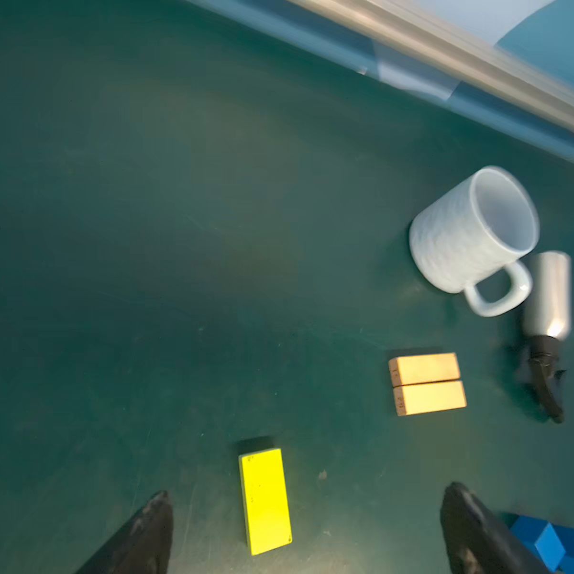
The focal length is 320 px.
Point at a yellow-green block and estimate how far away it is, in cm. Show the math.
Location: (260, 465)
Opposite edges: (244, 504), (286, 499)
Size in the image = √((286 − 244)² + (504 − 499)²) = 42 px
Real size ≈ 3.0 cm
Distance = focal length × real size / size in the image = 320 × 3.0 / 42 = 22.9 cm
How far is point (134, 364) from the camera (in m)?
0.232
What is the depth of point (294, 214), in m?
0.321
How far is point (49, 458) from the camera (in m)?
0.200
